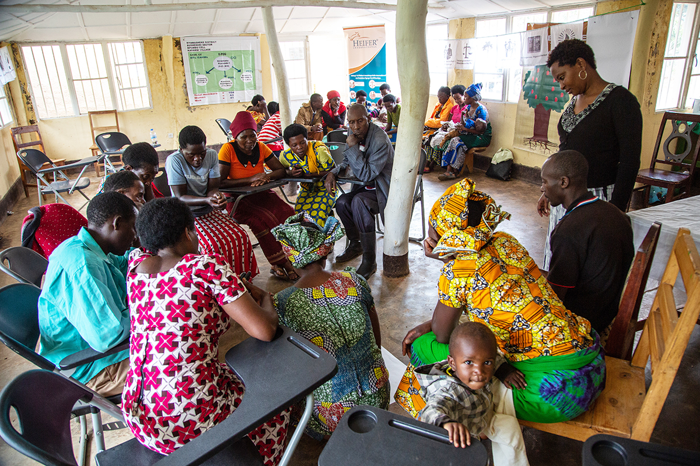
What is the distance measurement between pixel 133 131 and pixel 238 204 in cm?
648

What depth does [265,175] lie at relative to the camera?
12.3 feet

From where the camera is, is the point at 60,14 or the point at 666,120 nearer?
the point at 666,120

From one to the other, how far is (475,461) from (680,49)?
5.69m

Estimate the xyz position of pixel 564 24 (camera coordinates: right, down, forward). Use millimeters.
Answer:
(2744, -2662, 5570)

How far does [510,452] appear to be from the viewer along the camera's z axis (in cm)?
159

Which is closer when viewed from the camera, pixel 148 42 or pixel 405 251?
pixel 405 251

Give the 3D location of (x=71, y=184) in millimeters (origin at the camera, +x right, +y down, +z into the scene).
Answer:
(-3635, -636, 5695)

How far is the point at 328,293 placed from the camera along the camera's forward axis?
6.05 feet

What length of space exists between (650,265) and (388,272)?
7.64 feet

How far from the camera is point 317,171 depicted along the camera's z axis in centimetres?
401

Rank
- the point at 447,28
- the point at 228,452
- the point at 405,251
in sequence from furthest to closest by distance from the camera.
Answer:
the point at 447,28 → the point at 405,251 → the point at 228,452

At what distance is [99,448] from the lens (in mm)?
1774

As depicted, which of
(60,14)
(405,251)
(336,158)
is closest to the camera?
(405,251)

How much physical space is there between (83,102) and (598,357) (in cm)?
1003

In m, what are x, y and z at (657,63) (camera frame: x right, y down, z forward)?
(3.38, -1.87, 4.81)

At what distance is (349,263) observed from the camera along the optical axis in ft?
13.9

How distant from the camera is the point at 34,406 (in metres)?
1.30

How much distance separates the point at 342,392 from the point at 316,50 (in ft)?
40.8

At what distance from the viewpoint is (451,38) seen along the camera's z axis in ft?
25.6

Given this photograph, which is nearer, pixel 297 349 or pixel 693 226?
pixel 297 349

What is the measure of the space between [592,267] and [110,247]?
2189mm

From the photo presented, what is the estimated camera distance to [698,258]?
1441mm
